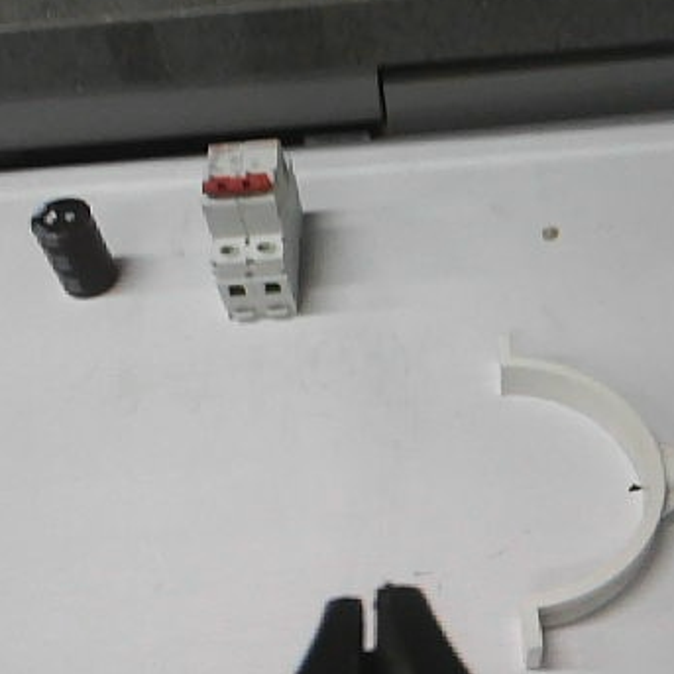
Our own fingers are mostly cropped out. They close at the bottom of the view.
Looking through the camera, the small black cylinder at x=65, y=228 is about 0.474 metres away.
With respect to the fingers, the small black cylinder at x=65, y=228 is located on the left.
